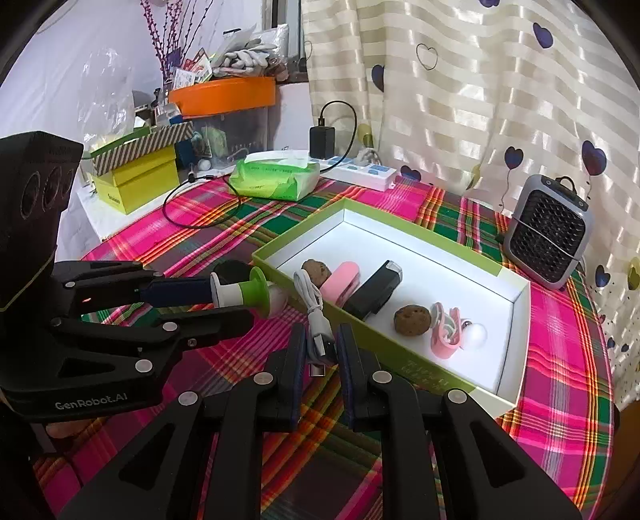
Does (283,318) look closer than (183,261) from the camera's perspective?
Yes

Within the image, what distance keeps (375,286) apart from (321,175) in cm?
32.2

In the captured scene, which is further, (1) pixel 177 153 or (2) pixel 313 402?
(1) pixel 177 153

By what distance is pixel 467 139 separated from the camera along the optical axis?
35.1cm

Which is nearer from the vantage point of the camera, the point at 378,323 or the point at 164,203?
the point at 378,323

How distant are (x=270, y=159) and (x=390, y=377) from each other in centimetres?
37.1

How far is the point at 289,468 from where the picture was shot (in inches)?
4.47

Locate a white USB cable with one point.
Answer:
(316, 304)

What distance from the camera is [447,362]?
0.554 feet

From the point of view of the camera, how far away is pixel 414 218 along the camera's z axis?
1.126ft

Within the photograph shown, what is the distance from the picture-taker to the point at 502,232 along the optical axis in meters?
0.332

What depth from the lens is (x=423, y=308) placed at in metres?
0.182

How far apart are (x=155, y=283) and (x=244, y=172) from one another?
1.032 feet

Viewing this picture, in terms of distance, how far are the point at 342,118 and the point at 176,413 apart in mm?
556

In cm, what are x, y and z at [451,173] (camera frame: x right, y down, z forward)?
(26.5, -19.0, 41.4)

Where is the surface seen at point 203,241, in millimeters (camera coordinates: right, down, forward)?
(-148, -34, 289)

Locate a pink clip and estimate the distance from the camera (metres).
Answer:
[340,281], 0.204 metres

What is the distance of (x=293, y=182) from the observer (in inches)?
13.40

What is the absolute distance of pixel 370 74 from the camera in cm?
38.3
